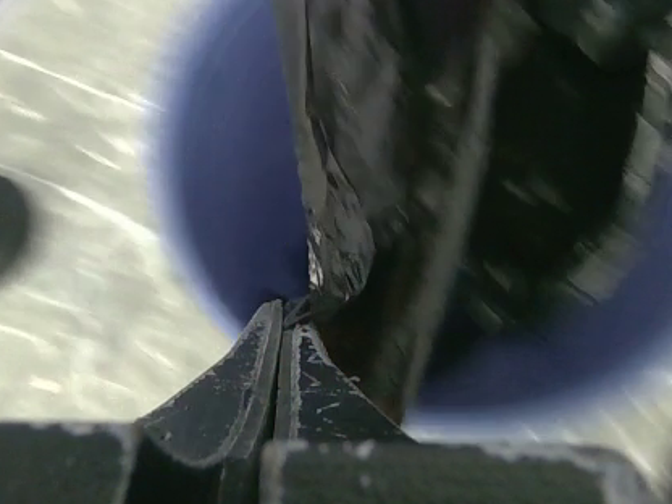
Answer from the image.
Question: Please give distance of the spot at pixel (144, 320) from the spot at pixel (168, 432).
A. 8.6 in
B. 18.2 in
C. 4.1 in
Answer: B. 18.2 in

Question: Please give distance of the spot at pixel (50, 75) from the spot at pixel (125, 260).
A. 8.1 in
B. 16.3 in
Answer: A. 8.1 in

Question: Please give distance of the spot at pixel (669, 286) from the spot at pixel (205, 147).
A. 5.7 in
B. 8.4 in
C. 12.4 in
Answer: B. 8.4 in

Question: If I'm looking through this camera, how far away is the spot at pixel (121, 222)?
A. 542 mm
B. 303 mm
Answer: A. 542 mm

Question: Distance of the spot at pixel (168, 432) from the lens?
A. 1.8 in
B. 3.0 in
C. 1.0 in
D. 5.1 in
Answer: B. 3.0 in

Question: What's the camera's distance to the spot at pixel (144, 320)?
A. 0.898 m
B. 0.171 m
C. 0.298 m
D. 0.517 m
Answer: D. 0.517 m

